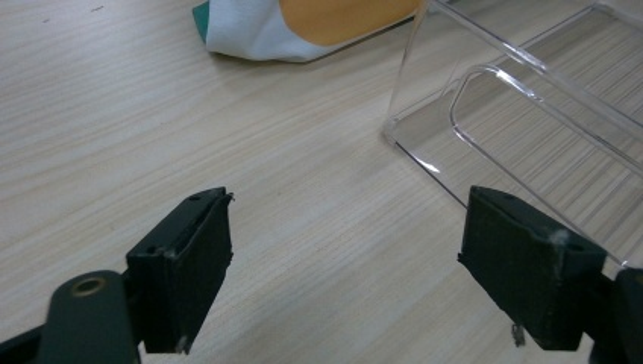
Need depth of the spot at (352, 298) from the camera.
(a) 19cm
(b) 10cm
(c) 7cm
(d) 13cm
(d)
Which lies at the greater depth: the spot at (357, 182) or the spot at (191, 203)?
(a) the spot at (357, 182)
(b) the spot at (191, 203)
(a)
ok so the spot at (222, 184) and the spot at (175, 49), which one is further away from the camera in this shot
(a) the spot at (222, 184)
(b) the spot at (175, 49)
(b)
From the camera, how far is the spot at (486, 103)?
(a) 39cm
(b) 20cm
(b)
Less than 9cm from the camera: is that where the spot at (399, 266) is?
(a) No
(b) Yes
(a)
